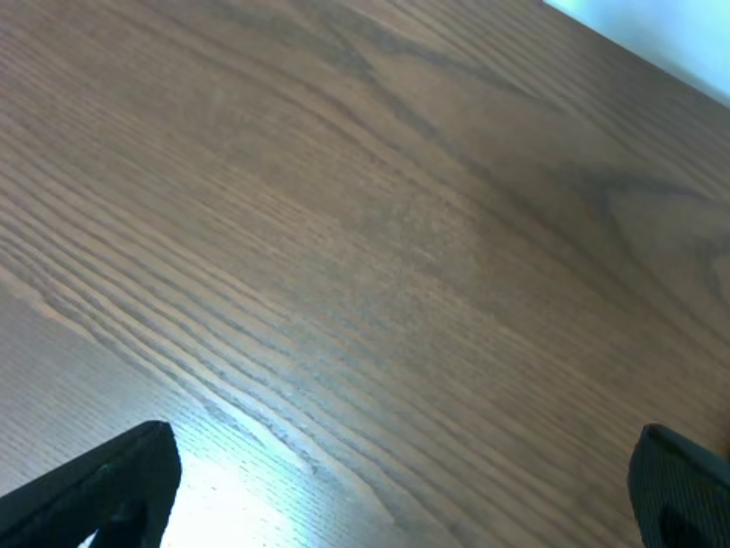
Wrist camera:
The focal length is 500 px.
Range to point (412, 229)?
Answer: 32 centimeters
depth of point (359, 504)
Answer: 31 centimeters
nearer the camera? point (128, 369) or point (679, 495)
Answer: point (679, 495)
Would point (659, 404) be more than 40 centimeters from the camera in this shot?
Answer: nope
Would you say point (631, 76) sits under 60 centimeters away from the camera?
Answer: yep
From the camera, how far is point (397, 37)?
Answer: 34 centimeters
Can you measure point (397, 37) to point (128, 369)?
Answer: 28 centimeters
